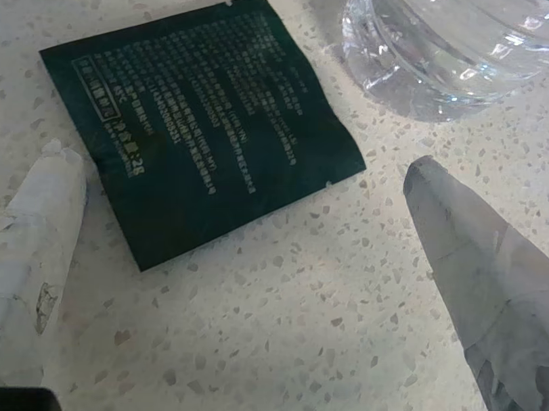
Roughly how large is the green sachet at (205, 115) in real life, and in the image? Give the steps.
Physical size ≈ 7.5 cm
Edge pixels: (161, 19), (253, 219)
Size in the image = √((253 − 161)² + (219 − 19)²) = 220 px
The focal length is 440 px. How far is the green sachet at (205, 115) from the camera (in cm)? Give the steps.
Distance = focal length × physical size ÷ size in the image = 440 × 7.5 ÷ 220 = 15.0 cm
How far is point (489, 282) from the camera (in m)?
0.082
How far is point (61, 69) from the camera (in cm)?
13.3
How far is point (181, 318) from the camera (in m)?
0.122
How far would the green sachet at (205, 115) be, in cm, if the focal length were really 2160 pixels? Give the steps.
Distance = focal length × physical size ÷ size in the image = 2160 × 7.5 ÷ 220 = 73.6 cm
